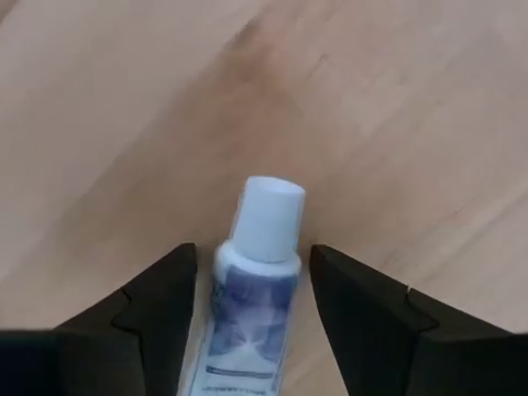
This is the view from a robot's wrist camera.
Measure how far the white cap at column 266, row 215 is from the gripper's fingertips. Around 0.7 in, I'd say.
